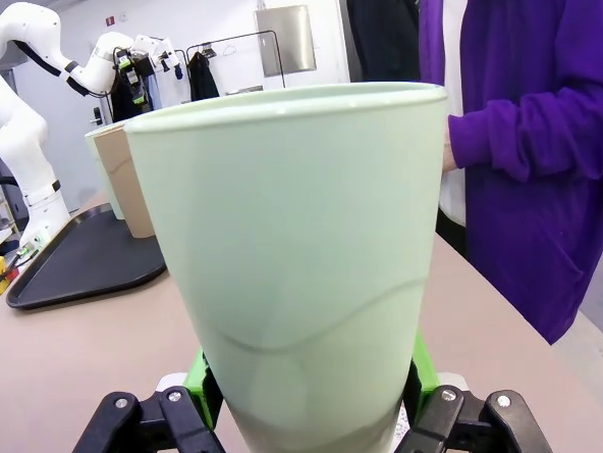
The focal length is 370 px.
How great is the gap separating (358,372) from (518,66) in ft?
1.53

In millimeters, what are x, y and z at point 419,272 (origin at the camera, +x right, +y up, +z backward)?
(27, -11, -83)

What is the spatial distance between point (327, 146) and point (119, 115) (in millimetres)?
4149

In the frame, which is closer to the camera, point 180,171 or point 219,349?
point 180,171

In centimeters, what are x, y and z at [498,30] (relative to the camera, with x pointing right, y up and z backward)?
(25.2, 25.6, -38.2)

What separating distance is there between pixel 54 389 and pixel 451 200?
0.56m

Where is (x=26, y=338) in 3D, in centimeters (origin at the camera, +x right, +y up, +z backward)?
(-30.1, -11.8, -31.2)

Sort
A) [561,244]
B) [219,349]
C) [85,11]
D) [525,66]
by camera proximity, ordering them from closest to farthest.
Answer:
[219,349] → [525,66] → [561,244] → [85,11]

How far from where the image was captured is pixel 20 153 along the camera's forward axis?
2.299 ft

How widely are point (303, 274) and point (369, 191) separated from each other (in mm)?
20

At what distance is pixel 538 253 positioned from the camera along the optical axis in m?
0.44

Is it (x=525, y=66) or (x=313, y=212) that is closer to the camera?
(x=313, y=212)

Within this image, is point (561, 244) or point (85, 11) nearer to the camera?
point (561, 244)

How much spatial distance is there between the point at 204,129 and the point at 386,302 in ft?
0.17

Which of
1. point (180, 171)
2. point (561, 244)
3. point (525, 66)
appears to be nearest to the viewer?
point (180, 171)

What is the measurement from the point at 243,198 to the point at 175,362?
0.24 meters

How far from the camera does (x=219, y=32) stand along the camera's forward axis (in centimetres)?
361.9

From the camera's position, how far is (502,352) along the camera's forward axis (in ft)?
0.69

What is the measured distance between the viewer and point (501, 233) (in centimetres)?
46.5

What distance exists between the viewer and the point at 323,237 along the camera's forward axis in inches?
2.57

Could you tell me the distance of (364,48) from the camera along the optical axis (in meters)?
2.12

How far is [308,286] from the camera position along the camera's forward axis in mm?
70

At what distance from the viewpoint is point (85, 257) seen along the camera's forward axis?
0.47 meters
